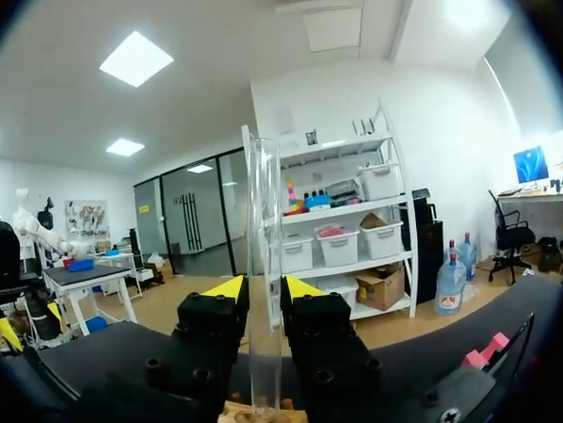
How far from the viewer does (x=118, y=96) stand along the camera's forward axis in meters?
1.490

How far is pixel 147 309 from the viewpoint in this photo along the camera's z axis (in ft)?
6.536

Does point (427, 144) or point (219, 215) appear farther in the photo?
point (219, 215)

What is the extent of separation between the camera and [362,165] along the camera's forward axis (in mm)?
1767

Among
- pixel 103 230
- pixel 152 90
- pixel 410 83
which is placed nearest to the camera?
pixel 410 83

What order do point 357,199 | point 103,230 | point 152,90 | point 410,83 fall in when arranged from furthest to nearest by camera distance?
point 103,230
point 152,90
point 410,83
point 357,199

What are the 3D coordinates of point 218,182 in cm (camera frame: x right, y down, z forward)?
(-113.8, -53.0, 348.3)

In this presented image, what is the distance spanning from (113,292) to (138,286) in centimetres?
86.5

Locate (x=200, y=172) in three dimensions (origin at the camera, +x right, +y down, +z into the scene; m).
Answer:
(-1.574, -0.745, 3.587)

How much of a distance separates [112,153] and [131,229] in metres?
1.668

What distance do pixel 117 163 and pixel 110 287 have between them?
285.4 centimetres

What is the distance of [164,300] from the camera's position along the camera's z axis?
7.676 ft

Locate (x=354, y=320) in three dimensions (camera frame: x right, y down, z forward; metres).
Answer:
(0.623, 0.920, 1.415)

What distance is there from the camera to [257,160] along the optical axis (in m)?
0.100

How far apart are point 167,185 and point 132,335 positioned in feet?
13.633

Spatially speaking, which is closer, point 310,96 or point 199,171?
point 310,96

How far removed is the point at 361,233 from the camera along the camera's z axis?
56.71 inches

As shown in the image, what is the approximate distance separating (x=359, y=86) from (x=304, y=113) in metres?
0.693

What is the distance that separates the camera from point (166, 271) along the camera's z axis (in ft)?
11.148

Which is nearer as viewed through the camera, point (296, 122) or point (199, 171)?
point (296, 122)

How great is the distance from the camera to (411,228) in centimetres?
121.6

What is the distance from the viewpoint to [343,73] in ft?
5.549

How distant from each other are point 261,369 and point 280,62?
231.9cm
